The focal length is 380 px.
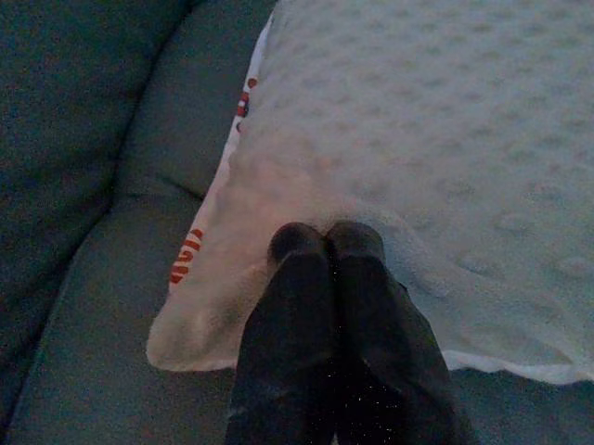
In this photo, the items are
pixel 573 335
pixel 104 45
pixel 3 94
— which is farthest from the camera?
pixel 104 45

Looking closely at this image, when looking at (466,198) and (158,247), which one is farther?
(158,247)

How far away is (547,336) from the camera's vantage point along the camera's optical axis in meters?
0.105

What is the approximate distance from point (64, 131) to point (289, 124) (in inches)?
4.75

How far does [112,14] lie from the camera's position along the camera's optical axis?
237 millimetres

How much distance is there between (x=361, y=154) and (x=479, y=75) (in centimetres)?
6.5

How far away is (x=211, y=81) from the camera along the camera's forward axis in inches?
10.93

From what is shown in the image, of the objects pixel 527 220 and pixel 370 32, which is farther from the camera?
pixel 370 32

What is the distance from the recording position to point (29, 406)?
148mm

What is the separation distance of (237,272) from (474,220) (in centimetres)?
7.3

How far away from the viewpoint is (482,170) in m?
0.125

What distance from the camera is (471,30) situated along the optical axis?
0.165 m

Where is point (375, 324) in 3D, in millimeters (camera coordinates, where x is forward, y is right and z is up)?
(61, 12, -17)

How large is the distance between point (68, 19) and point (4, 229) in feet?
0.411

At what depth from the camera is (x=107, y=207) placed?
0.695ft

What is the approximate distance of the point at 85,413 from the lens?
144 mm

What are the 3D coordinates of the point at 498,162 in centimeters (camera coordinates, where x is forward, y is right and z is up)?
(12.6, 6.8, 2.1)

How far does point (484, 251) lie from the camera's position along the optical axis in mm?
109

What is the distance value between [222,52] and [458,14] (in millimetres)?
190

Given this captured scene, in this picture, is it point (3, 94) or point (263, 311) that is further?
point (3, 94)

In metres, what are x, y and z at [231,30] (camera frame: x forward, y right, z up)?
(0.319, -0.058, 0.165)

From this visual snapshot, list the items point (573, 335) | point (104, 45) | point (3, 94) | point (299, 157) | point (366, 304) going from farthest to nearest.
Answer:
point (104, 45), point (3, 94), point (299, 157), point (573, 335), point (366, 304)

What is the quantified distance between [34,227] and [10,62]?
7.7cm
